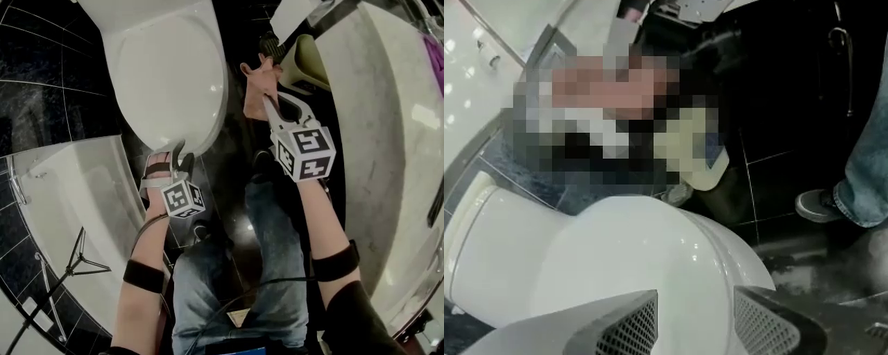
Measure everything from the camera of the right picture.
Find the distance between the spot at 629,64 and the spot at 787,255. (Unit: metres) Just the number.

0.639

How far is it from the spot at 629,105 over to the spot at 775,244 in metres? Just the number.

0.587

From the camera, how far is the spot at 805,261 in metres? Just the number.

0.361

